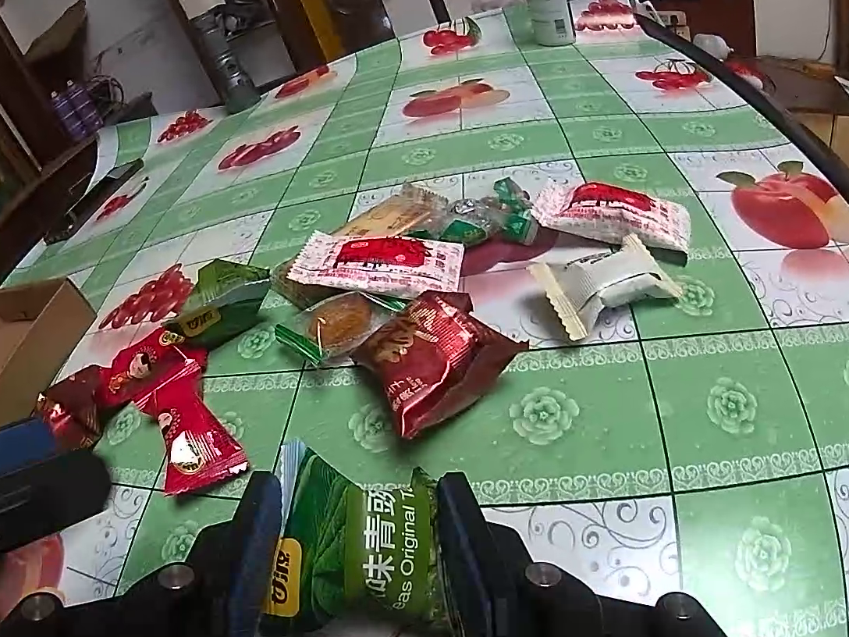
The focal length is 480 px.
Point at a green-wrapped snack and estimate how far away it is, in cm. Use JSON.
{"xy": [223, 304], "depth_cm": 21.5}
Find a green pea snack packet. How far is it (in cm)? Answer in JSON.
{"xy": [353, 551], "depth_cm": 11.2}
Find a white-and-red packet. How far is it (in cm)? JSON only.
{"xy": [605, 212], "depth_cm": 17.8}
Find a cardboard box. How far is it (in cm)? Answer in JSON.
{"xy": [1, 325], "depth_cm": 39.6}
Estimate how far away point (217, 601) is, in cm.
7.4
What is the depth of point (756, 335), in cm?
13.3
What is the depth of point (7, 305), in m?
0.37
